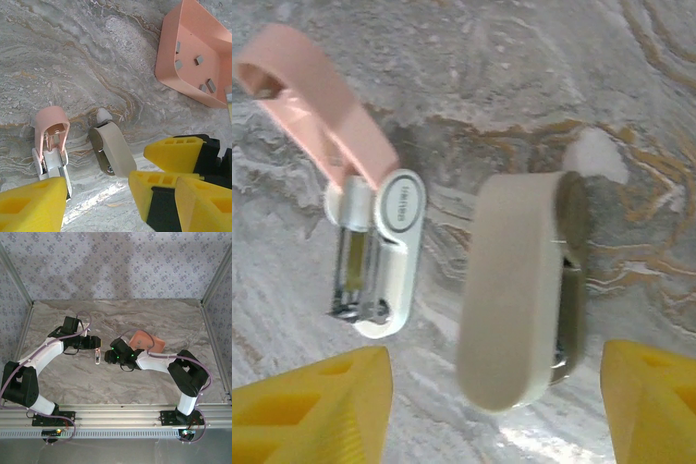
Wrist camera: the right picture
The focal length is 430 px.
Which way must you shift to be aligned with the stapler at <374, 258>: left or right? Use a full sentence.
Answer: The side of the gripper that the stapler at <374, 258> is on is the left.
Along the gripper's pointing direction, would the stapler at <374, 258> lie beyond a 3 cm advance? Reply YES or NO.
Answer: YES
